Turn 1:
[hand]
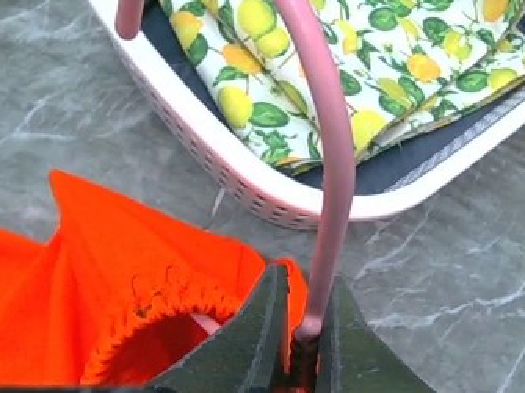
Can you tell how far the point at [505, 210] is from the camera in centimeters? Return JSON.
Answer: {"value_cm": 39.3}
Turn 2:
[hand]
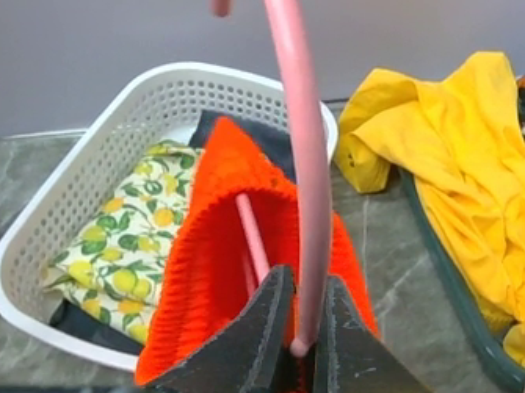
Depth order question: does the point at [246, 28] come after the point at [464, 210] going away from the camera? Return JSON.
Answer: {"value": true}
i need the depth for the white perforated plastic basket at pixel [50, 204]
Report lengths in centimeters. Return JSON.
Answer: {"value_cm": 60.7}
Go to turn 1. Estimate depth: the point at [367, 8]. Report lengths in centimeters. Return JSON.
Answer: {"value_cm": 38.9}
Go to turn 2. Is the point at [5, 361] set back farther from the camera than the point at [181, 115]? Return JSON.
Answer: {"value": false}
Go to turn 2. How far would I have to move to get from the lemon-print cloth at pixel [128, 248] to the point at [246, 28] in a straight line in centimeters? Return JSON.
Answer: {"value_cm": 27.6}
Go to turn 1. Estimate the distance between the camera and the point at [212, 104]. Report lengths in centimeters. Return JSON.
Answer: {"value_cm": 34.7}
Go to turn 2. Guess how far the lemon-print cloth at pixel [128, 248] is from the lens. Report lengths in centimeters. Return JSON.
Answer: {"value_cm": 61.0}
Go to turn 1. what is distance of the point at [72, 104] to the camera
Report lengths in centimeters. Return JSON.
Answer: {"value_cm": 35.4}
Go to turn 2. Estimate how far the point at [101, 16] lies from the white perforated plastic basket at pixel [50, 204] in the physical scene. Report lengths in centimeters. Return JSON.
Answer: {"value_cm": 20.6}
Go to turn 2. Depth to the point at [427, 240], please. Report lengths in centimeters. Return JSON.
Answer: {"value_cm": 65.8}
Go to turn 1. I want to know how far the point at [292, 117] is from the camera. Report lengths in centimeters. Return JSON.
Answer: {"value_cm": 34.1}
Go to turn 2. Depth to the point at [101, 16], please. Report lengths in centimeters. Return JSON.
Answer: {"value_cm": 66.6}
